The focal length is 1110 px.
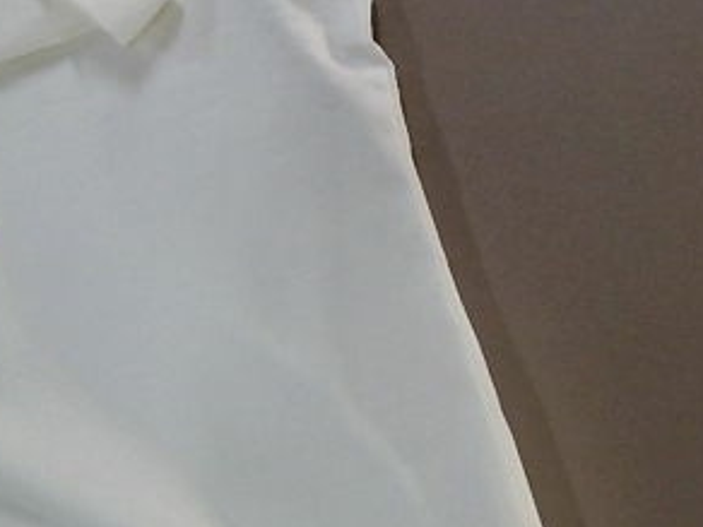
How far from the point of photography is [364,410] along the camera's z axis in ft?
1.050

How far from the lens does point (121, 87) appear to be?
1.214 feet

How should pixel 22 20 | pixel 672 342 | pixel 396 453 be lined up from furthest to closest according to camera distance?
pixel 22 20, pixel 396 453, pixel 672 342

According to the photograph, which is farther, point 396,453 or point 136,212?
point 136,212

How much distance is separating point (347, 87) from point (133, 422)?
0.392ft

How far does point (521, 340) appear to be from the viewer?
306mm

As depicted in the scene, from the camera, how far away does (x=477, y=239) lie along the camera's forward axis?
0.314m

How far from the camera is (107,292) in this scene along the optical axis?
360mm

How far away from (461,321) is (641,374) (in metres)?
0.052

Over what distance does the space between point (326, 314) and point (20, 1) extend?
15.0 cm

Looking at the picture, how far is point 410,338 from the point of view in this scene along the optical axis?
316mm

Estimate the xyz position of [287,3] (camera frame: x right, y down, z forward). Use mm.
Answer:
(-20, -81, 349)

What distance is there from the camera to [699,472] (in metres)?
0.281

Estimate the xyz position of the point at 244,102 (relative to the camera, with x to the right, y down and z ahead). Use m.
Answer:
(-0.033, -0.050, 0.350)

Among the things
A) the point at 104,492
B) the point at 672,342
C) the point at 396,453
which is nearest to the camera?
the point at 672,342

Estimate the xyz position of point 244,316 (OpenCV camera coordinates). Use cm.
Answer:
(-3.1, 1.6, 34.0)

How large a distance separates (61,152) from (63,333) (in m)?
0.059

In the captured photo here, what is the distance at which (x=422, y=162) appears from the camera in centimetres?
32.5

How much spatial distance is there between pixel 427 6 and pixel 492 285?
0.087 metres

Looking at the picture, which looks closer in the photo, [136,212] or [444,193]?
[444,193]

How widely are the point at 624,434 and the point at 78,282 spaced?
7.00 inches

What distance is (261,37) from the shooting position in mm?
351

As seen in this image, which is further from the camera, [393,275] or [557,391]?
[393,275]
